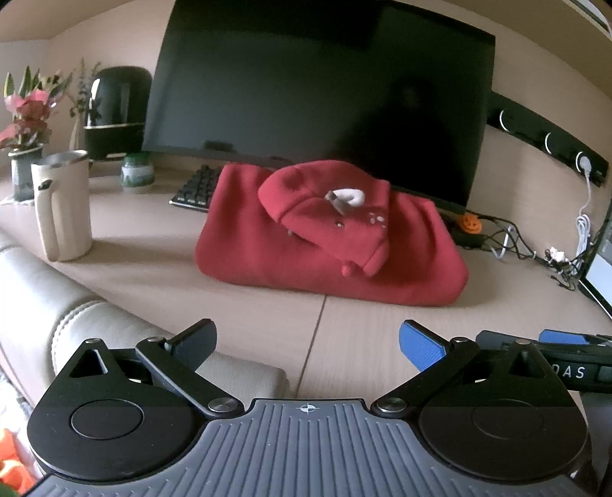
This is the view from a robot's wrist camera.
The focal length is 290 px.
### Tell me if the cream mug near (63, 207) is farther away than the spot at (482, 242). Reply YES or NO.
NO.

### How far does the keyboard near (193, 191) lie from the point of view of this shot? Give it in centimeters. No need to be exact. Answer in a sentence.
The camera is separated from the keyboard near (193, 191) by 49 cm.

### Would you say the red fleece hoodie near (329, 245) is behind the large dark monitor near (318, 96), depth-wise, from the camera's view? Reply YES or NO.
NO.

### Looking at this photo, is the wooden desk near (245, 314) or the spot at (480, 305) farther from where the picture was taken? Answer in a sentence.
Of the pair the wooden desk near (245, 314) and the spot at (480, 305), the one farther out is the spot at (480, 305).

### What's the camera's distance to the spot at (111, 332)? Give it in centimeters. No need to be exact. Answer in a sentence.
Along the camera's viewing axis, the spot at (111, 332) is 16 cm out.

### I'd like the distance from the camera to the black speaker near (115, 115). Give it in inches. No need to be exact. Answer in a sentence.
From the viewpoint of this photo, the black speaker near (115, 115) is 21 in away.

